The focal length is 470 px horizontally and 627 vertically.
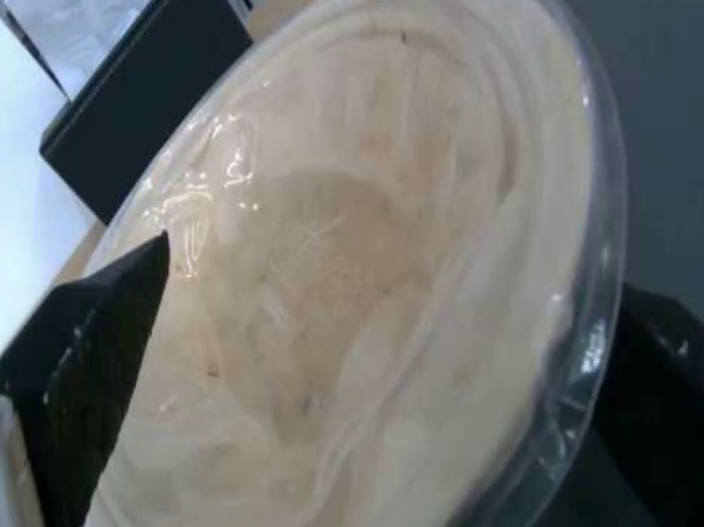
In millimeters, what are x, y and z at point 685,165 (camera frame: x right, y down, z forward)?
(101, -23, 151)

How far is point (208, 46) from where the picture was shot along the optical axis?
16.95 inches

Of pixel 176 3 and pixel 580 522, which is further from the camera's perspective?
pixel 176 3

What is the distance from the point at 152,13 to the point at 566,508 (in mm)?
420

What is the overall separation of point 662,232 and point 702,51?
61 mm

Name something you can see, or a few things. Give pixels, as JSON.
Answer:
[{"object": "bowl", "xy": [371, 299]}]

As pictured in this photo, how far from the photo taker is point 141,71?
15.80 inches

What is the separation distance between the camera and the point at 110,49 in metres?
0.424

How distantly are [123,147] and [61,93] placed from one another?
0.179 m

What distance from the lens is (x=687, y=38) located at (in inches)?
6.94

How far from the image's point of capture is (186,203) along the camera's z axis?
0.201 m

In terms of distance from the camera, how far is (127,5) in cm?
42.3

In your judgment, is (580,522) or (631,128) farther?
(631,128)

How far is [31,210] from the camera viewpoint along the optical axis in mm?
513

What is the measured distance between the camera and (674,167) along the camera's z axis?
15.3cm

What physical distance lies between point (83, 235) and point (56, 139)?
0.195 m

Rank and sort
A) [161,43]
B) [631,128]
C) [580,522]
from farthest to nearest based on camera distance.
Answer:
[161,43] → [631,128] → [580,522]

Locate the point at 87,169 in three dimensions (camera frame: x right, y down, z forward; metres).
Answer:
(-0.231, -0.062, 0.390)
